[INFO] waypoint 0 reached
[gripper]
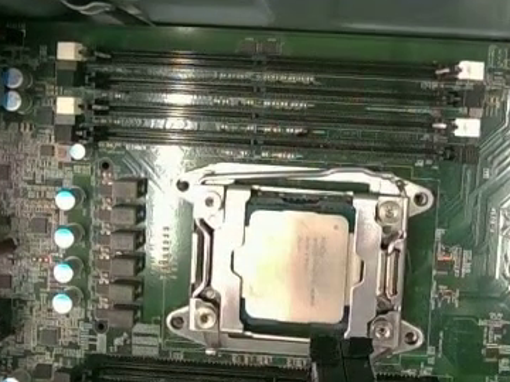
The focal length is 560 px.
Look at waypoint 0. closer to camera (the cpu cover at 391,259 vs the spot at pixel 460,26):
the spot at pixel 460,26
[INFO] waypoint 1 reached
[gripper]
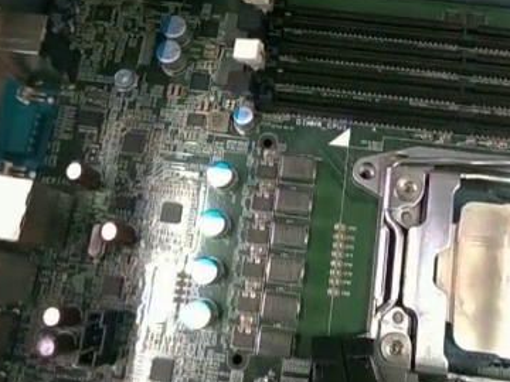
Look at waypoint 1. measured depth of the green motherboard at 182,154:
18.2 centimetres
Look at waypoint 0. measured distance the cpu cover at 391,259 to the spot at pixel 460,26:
9.0 centimetres
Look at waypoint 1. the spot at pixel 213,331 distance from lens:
17.2 centimetres
